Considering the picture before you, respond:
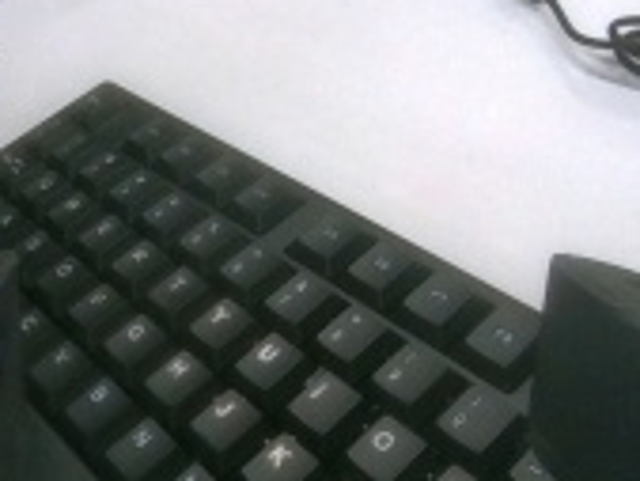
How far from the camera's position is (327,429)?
0.189 meters

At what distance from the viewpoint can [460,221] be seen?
0.265m

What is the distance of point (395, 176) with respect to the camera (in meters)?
0.285

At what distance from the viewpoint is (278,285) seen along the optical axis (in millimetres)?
225

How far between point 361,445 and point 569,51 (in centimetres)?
20.1

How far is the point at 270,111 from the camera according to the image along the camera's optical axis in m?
0.321

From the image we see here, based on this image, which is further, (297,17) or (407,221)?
(297,17)

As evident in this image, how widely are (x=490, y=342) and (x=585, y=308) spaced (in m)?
0.110

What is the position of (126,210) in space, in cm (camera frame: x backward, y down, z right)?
(-25.5, -1.0, -6.1)

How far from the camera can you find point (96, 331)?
220 millimetres

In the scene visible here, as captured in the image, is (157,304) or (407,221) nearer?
(157,304)

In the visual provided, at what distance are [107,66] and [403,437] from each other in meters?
0.243

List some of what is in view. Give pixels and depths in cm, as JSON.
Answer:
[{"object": "keys", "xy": [236, 346], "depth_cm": 21.1}]

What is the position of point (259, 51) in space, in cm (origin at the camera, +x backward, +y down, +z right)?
(-35.4, -8.1, -2.7)

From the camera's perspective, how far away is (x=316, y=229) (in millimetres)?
236

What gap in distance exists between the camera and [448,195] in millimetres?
275

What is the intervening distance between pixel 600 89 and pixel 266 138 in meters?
0.118

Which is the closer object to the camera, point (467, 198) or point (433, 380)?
point (433, 380)
